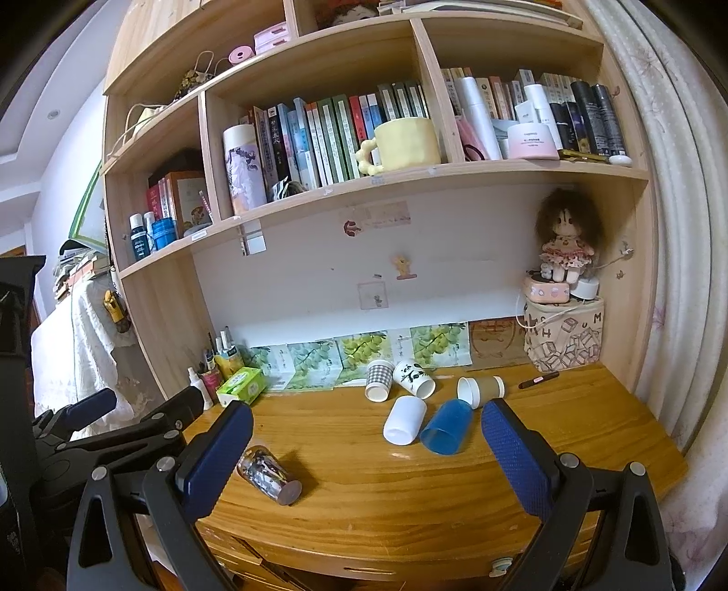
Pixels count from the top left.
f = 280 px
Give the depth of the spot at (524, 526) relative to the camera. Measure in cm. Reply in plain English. The depth is 25.6 cm.
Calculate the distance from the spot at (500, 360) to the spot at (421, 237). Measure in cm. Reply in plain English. About 36.7 cm apart.
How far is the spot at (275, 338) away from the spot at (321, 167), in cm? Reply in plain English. 51.1 cm or so.
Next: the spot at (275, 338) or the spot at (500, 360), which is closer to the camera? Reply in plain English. The spot at (500, 360) is nearer the lens.
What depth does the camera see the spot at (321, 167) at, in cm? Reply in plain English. 47.3 cm from the camera.
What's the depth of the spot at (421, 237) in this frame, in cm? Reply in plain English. Its depth is about 64.0 cm.
